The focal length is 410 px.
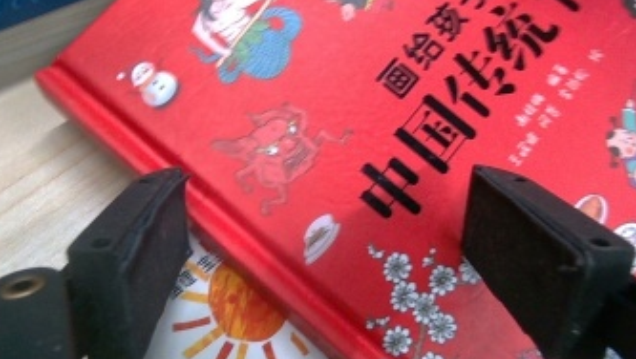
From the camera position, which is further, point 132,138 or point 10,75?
point 10,75

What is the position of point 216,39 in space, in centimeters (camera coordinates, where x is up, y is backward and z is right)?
(3.4, -9.6, -2.4)

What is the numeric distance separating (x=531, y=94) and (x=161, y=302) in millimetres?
98

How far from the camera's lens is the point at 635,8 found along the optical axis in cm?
13.4

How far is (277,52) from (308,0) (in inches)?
0.63

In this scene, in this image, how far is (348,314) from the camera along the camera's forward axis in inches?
3.51

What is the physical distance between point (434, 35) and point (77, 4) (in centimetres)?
12.9

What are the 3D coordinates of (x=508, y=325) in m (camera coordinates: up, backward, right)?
(-0.032, -0.095, 0.042)

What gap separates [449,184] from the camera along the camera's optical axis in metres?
0.10

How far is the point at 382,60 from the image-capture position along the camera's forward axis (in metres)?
0.10

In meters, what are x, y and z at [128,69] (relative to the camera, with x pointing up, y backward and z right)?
(0.026, -0.092, -0.044)

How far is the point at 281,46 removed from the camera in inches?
3.87

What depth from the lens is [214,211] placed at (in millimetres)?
90

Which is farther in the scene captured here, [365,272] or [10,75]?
[10,75]

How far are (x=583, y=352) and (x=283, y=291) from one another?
5.3 centimetres

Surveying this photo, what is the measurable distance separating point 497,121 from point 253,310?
7.5 cm

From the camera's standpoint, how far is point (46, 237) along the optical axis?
0.344 ft

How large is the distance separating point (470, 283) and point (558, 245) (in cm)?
2.9

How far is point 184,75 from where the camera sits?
0.308 feet

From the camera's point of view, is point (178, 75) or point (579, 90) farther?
point (579, 90)

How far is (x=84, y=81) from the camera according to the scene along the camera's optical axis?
0.299 ft
